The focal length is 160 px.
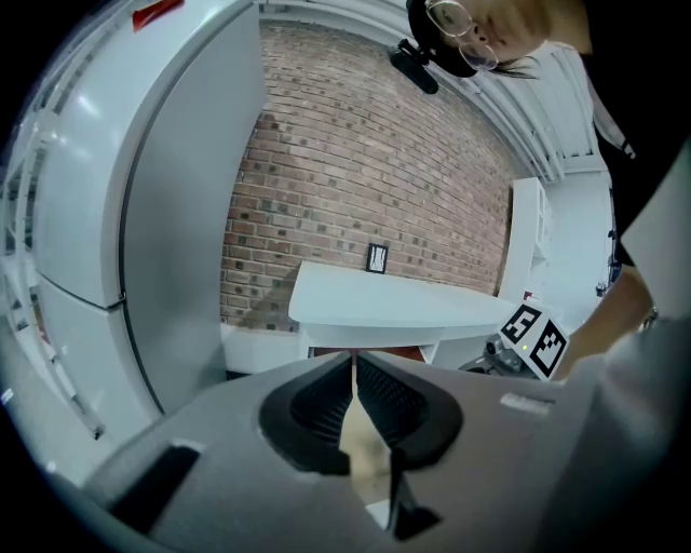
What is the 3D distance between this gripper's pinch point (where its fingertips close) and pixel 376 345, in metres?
0.22

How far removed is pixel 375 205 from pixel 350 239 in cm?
22.9

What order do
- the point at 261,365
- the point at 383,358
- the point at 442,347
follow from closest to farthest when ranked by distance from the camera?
the point at 383,358
the point at 442,347
the point at 261,365

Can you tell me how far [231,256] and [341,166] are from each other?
2.285 ft

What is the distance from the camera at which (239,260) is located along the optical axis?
68.1cm

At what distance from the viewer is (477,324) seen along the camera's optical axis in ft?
1.01

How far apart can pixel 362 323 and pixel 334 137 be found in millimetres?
907

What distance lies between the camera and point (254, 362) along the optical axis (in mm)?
779

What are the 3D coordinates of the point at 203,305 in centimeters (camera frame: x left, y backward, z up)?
(56.0, -48.3, -12.3)

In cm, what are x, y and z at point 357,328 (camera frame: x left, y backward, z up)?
(-1.1, -28.3, -10.2)

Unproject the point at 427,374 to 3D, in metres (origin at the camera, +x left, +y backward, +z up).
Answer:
(-0.038, -0.070, -0.052)

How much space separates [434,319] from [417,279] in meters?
0.77

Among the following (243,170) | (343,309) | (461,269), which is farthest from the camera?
(461,269)

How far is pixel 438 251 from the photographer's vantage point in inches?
39.78

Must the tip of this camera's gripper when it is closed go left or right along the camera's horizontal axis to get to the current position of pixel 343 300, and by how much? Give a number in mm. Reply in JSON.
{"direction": "left", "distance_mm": 22}

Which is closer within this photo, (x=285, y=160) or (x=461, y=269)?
(x=285, y=160)

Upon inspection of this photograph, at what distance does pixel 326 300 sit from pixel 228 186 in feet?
2.11

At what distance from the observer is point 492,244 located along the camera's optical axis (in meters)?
1.21

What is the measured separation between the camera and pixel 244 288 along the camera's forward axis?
0.71 metres

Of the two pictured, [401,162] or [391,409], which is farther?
[401,162]

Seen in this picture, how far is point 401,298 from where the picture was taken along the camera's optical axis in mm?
411

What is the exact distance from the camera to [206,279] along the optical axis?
498 mm

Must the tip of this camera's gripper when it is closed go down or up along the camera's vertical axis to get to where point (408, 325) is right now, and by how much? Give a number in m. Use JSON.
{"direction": "down", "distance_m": 0.033}

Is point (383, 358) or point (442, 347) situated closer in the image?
point (383, 358)

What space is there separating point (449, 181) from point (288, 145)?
103.6cm

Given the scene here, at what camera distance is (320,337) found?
0.27m

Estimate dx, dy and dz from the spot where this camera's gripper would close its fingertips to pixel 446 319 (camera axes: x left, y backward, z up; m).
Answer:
(-0.178, -0.178, -0.039)
